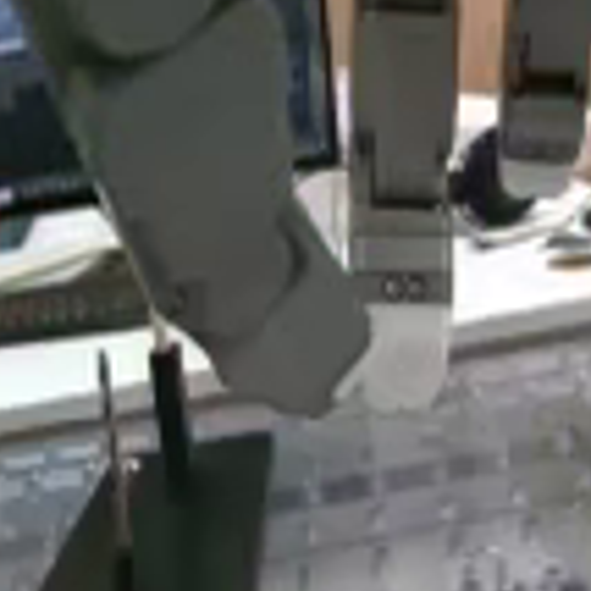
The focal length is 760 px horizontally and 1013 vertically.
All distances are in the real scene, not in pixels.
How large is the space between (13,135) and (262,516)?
0.88m

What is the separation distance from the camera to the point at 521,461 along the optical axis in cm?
28.0

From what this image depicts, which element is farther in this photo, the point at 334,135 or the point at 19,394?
the point at 334,135

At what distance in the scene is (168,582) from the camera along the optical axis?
9.60 inches

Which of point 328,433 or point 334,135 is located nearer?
point 328,433

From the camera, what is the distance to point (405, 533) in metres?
0.25

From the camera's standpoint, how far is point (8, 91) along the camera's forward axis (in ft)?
3.42

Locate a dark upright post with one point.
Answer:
(173, 400)

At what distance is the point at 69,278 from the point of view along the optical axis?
105.6 centimetres

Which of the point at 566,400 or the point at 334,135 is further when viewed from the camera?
the point at 334,135

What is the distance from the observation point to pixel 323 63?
37.89 inches

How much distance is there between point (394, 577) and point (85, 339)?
24.78 inches

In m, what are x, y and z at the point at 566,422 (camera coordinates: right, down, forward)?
(0.110, 0.039, 0.297)

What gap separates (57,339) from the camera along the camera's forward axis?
83.0 centimetres

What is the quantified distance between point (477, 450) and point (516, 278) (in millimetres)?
468

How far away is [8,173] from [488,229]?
24.76 inches

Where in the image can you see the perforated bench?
[345,577]

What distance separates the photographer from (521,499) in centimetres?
25.5

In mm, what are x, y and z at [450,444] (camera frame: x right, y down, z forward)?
(63, 45, 303)
